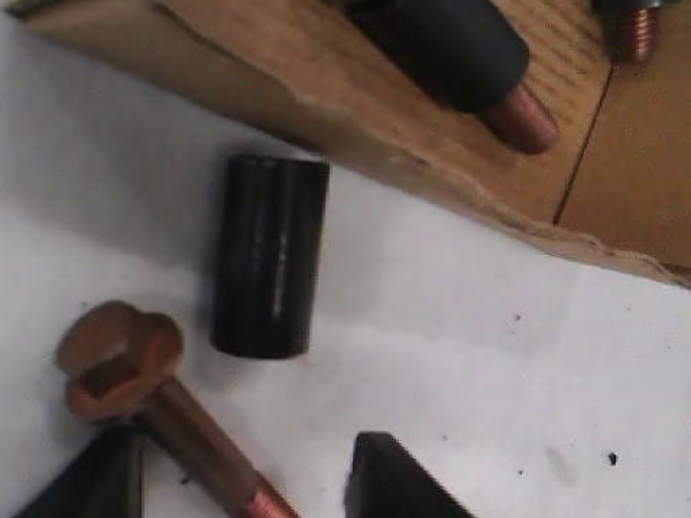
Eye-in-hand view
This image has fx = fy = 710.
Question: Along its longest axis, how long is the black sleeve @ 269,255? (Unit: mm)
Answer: It measures roughly 33 millimeters.

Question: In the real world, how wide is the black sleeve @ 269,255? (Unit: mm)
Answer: 18 millimeters wide.

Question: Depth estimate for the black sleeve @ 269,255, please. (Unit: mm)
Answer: Around 116 millimeters.

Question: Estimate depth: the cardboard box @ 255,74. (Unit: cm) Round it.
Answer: 8 centimeters from the camera.

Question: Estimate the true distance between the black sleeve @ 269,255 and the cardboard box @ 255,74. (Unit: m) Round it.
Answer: approx 0.04 meters

